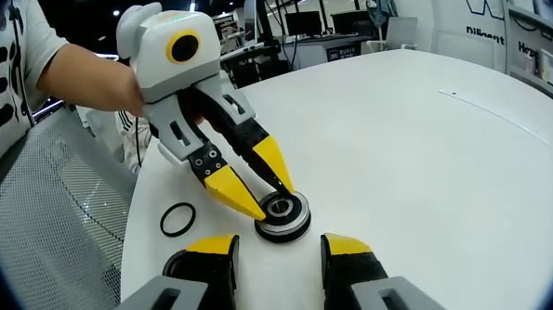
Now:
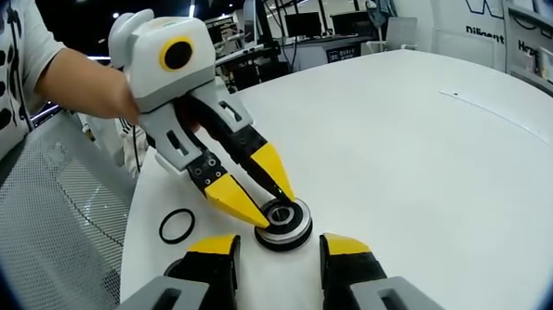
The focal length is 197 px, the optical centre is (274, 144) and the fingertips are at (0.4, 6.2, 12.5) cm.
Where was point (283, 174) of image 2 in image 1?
[284, 166]
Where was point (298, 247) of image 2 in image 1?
[296, 238]
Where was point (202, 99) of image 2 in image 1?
[206, 92]
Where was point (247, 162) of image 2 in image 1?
[249, 154]
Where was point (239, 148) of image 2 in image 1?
[241, 140]
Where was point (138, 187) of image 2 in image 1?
[139, 181]
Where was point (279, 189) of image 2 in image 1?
[279, 181]
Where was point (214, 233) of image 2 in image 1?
[213, 229]
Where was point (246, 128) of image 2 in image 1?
[249, 121]
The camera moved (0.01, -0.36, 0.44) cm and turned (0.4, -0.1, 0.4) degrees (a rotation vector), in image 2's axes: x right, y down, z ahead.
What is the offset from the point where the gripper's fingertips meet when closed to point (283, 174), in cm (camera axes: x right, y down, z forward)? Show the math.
Same point in image 1: (284, 166)
Lens distortion: small
Corrected for the turn = (284, 166) rotated by (-0.4, 0.1, -0.4) degrees = (285, 167)
Parallax in y = 167 - 174 = -7 px, too small to triangulate
Depth: about 14.5 cm
Right of the camera = (x - centre x) * depth / focal length = (283 - 274) * 14.5 / 197 = 0.7 cm
Down from the camera = (y - centre y) * depth / focal length = (174 - 144) * 14.5 / 197 = 2.2 cm
From the fingertips = (right, down, depth) - fingertips = (0.7, 2.2, 14.5) - (0.4, 6.2, 12.5) = (0.3, -4.0, 2.0) cm
Between the fingers? no
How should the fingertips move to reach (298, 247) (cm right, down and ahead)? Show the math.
Same point in image 1: (296, 238)
Lens distortion: too large to triangulate
Depth: about 12.5 cm
Right of the camera: about 1.7 cm
Down from the camera: about 7.3 cm
From the fingertips = (right, down, depth) - fingertips = (1.7, 7.3, 12.5) - (0.4, 6.2, 12.5) = (1.3, 1.1, 0.0) cm
Between the fingers? maybe
